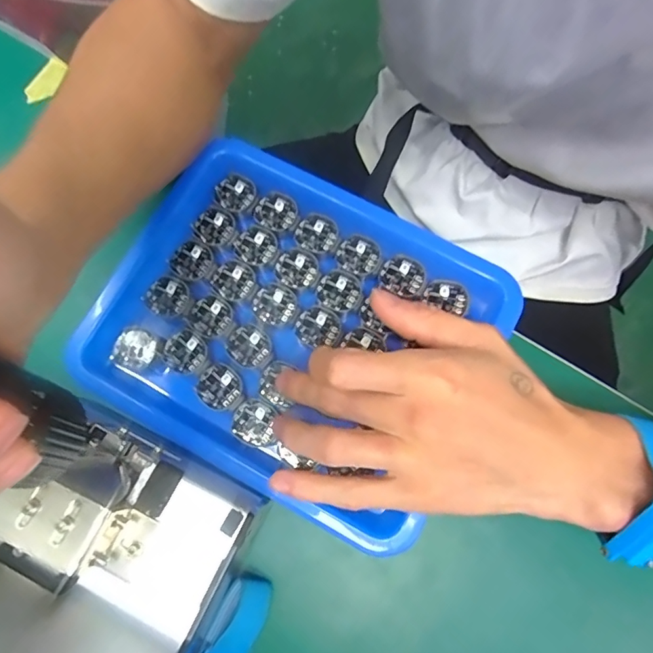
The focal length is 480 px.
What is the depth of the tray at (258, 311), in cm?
27.5
